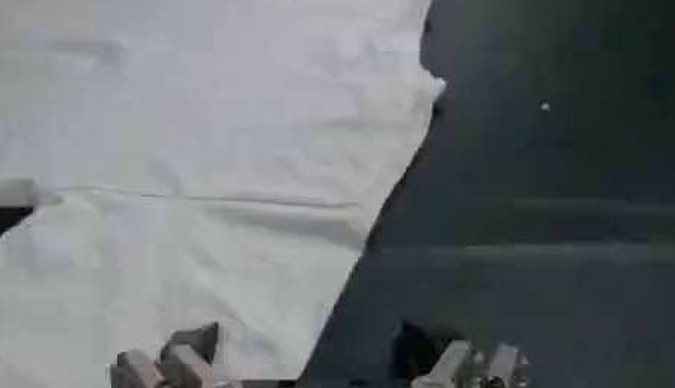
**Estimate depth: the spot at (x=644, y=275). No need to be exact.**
25 centimetres

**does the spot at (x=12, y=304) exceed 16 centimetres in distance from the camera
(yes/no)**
yes

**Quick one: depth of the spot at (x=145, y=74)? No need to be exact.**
40 centimetres

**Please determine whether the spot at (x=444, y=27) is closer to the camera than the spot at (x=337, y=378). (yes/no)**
no

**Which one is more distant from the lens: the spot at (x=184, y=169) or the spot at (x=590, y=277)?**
the spot at (x=184, y=169)

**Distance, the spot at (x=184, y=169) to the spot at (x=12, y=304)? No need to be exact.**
12 centimetres

